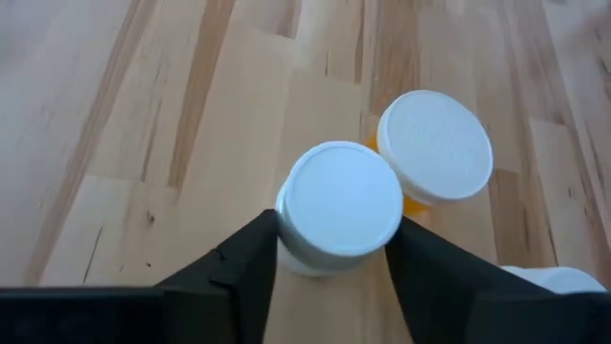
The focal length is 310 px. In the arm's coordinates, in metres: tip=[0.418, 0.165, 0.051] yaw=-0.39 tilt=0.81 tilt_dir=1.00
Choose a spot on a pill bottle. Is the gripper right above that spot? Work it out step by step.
Pill bottle: pixel (340, 195)
Where the gripper would land: (336, 228)
Error right in the image ~ -0.004 m
Error up in the image ~ 0.004 m
Image right, in the arm's axes = (cos(yaw), sin(yaw)) = (cos(-0.39), sin(-0.39)) = (0.925, -0.380)
Image up, in the arm's axes = (-sin(yaw), cos(yaw)) = (0.380, 0.925)
Move = error right * image right + error up * image up = -0.004 * (0.925, -0.380) + 0.004 * (0.380, 0.925) = (-0.002, 0.005) m
New position = tip + move = (0.418, 0.165) + (-0.002, 0.005) = (0.416, 0.170) m
Length of the move = sqrt((-0.002)**2 + 0.005**2) = 0.005 m
Lined up (within 0.02 m)? 0.005 < 0.02, so yes
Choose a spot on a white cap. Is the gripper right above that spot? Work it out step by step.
White cap: pixel (433, 141)
Where the gripper would land: (336, 228)
Error right in the image ~ 0.034 m
Error up in the image ~ 0.029 m
Image right, in the arm's axes = (cos(yaw), sin(yaw)) = (cos(-0.39), sin(-0.39)) = (0.925, -0.380)
Image up, in the arm's axes = (-sin(yaw), cos(yaw)) = (0.380, 0.925)
Move = error right * image right + error up * image up = 0.034 * (0.925, -0.380) + 0.029 * (0.380, 0.925) = (0.042, 0.014) m
New position = tip + move = (0.418, 0.165) + (0.042, 0.014) = (0.460, 0.179) m
Length of the move = sqrt(0.042**2 + 0.014**2) = 0.044 m
Lined up (within 0.02 m)? 0.044 >= 0.02, so no
